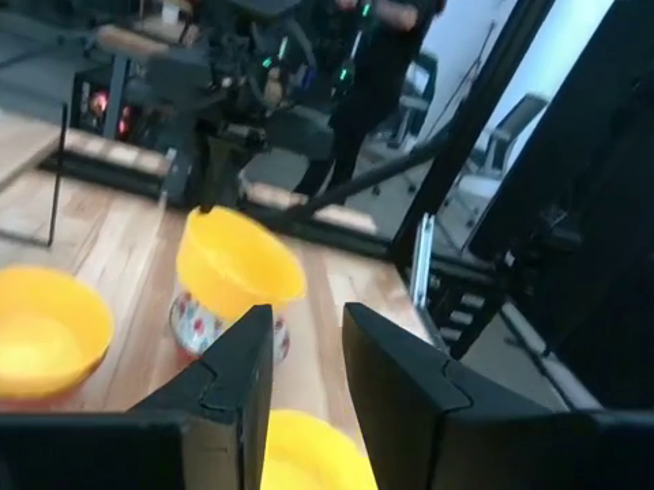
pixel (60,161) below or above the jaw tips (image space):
above
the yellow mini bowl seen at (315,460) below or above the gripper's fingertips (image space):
below
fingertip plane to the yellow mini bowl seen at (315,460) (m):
0.17
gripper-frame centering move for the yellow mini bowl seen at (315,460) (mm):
right 23; down 216
